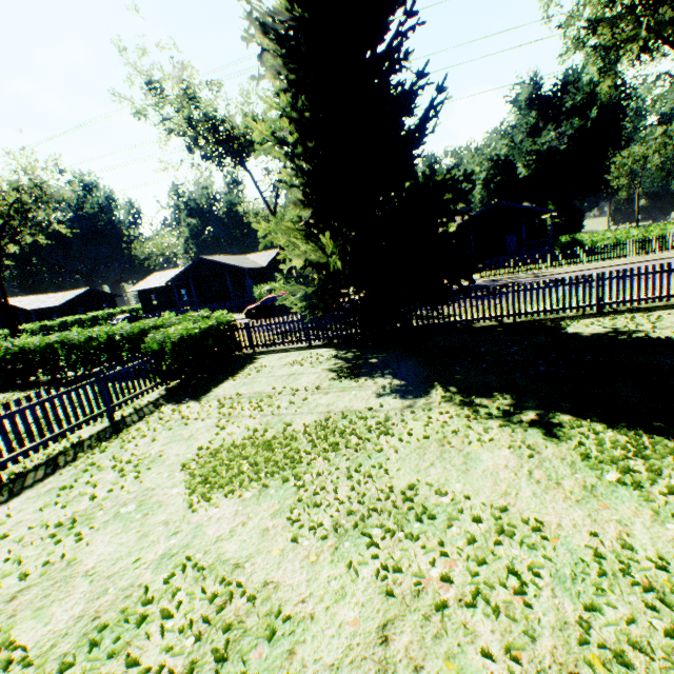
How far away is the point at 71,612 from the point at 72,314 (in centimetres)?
6853

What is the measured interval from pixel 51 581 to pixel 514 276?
26.9m

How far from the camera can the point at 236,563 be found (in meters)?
3.56

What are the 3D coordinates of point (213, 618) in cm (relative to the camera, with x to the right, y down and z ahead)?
(-111, 252, 302)

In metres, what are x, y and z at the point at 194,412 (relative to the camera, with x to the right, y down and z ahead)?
(-3.46, 1.83, 8.18)

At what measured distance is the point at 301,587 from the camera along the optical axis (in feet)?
10.4

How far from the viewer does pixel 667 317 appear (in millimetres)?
9289

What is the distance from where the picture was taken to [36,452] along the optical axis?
6.97m

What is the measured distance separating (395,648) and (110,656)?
2.38 metres

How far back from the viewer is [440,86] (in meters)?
9.69

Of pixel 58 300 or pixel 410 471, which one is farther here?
pixel 58 300

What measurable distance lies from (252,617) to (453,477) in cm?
270

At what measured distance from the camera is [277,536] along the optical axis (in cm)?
384

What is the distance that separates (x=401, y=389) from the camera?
749 centimetres

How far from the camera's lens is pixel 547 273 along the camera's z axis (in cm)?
2278

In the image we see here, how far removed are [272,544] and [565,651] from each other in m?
2.69

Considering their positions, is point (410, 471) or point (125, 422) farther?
point (125, 422)

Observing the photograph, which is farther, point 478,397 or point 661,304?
point 661,304

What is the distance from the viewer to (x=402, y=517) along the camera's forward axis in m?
3.80

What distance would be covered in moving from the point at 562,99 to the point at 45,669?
6283cm

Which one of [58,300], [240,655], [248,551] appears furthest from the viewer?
[58,300]

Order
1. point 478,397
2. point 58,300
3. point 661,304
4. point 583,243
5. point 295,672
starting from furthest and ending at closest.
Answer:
1. point 58,300
2. point 583,243
3. point 661,304
4. point 478,397
5. point 295,672

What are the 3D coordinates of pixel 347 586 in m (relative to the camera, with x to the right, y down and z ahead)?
(0.09, 2.30, 3.11)
